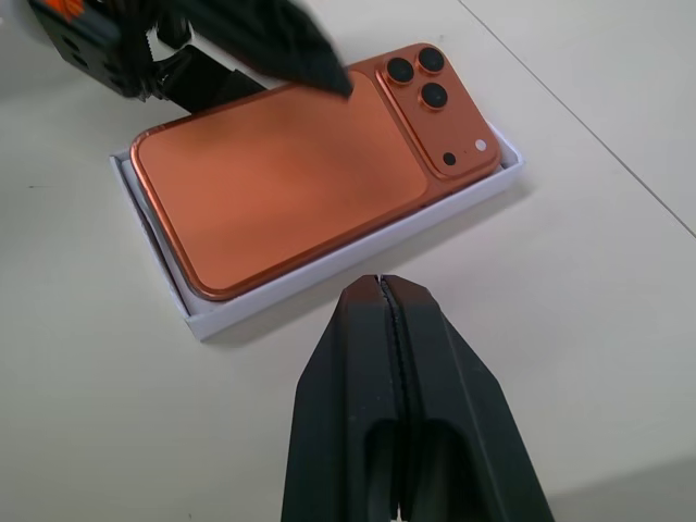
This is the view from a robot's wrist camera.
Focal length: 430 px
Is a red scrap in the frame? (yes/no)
No

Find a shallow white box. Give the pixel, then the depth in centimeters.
<326, 271>, 18.5cm

